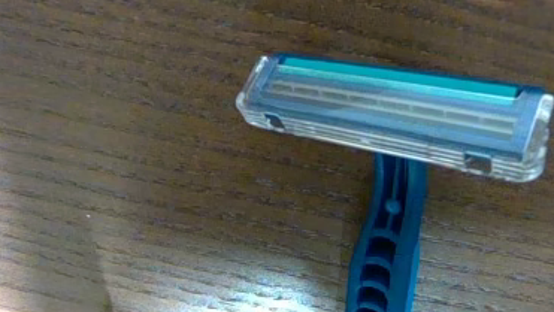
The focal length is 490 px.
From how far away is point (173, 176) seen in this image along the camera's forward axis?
91 millimetres

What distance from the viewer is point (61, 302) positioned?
101mm

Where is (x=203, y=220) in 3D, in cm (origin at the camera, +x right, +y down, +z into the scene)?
(-1.4, 1.2, 9.2)

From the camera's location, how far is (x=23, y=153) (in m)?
0.093

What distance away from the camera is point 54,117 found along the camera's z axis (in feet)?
0.296

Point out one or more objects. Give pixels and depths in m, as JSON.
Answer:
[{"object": "blue razor", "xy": [390, 199], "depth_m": 0.086}]

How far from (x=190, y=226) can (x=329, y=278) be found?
29mm

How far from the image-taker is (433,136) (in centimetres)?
6.2

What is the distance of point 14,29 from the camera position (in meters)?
0.087

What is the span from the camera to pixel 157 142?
3.52 inches

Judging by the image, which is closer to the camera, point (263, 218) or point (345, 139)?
point (345, 139)

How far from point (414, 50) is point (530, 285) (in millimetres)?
51

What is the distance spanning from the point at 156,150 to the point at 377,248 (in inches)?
1.73

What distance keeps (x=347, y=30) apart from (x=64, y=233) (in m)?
0.065

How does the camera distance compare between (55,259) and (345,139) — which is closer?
(345,139)

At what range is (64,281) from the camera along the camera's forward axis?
3.92 inches

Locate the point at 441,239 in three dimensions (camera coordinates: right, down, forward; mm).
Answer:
(31, 16, 88)
